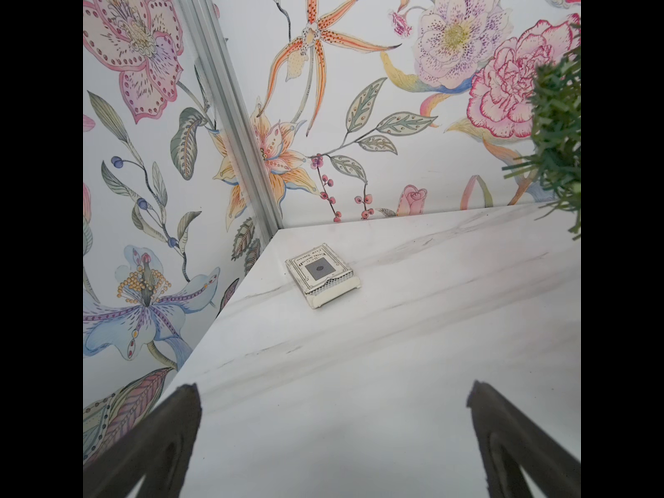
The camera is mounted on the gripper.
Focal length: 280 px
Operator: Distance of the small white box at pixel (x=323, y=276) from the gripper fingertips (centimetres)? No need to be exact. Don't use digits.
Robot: Twenty-five centimetres.
